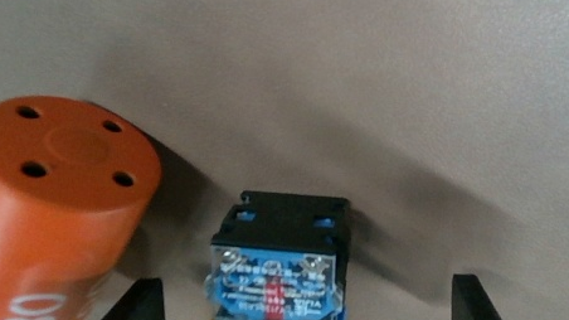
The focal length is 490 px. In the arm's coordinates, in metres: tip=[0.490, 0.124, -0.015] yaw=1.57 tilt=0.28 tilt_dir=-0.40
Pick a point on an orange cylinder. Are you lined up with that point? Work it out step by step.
Orange cylinder: at (56, 179)
Spot straight below the gripper: (310, 287)
Gap right in the picture ≈ -0.052 m
Gap up in the picture ≈ 0.060 m
Picture right, in the arm's axes = (cos(yaw), sin(yaw)) = (cos(1.57), sin(1.57)) = (0.001, 1.000)
Picture up, in the arm's axes = (-sin(yaw), cos(yaw)) = (-1.000, 0.001)
Move = gap right · picture right + gap up · picture up = -0.052 · (0.001, 1.000) + 0.060 · (-1.000, 0.001) = (-0.060, -0.052) m
New position = tip + move = (0.490, 0.124) + (-0.060, -0.052) = (0.430, 0.072) m
Distance to move = √((-0.060)² + (-0.052)²) = 0.079 m
Lined up (within 0.02 m)? 0.079 ≥ 0.02, so no
